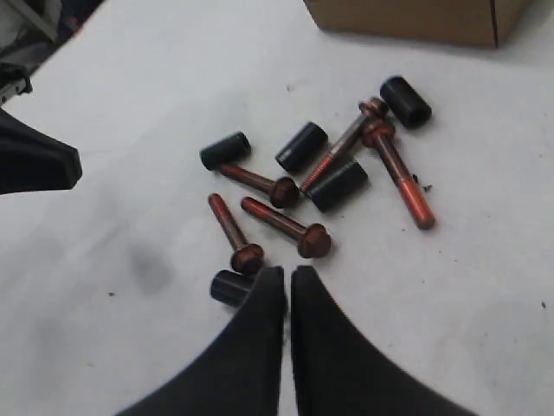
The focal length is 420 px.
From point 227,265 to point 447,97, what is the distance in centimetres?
17.4

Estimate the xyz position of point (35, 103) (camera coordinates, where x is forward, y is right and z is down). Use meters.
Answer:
(0.558, -0.318, -0.112)

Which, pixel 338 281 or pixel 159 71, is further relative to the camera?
pixel 159 71

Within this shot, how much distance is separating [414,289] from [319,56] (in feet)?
0.70

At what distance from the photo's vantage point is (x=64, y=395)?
0.26 m

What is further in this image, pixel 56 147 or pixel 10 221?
pixel 10 221

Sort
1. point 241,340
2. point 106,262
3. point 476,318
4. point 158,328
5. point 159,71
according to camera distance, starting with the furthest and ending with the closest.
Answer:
point 159,71 → point 106,262 → point 158,328 → point 476,318 → point 241,340

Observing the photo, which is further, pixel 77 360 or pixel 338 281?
pixel 77 360

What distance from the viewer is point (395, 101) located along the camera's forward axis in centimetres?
26.5

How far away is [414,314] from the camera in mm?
200

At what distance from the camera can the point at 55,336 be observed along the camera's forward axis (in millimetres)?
298

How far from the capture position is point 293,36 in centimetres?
38.3

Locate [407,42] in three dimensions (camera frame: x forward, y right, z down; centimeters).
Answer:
(31.1, 9.4, -10.7)

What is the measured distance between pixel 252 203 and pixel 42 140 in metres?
0.12

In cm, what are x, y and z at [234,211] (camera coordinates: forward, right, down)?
(29.1, -3.1, 1.5)

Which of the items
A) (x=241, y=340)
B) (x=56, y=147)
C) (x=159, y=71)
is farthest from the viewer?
(x=159, y=71)

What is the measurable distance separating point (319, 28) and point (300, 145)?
0.15 m

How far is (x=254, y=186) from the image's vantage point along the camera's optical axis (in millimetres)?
286

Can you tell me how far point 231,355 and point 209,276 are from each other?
0.20 m

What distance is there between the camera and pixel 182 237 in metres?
0.30

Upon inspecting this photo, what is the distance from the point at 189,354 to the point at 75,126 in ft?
1.08

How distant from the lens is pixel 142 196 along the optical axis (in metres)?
0.35

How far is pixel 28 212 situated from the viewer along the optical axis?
0.41 m
